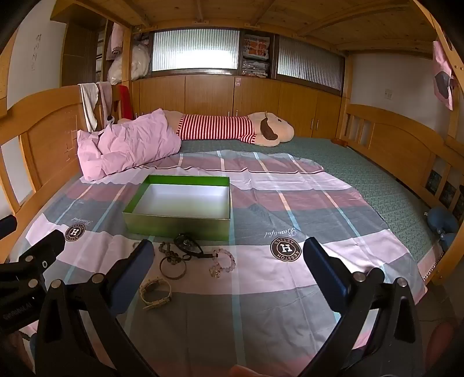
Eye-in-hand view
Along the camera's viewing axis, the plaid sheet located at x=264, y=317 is 26 centimetres out.
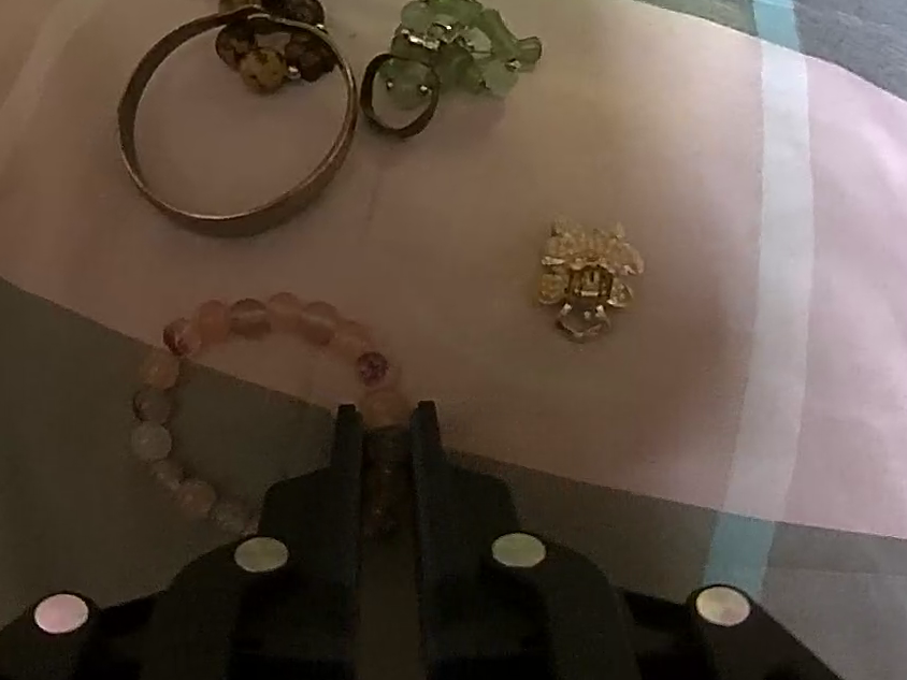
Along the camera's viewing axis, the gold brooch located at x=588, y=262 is 13 centimetres out.
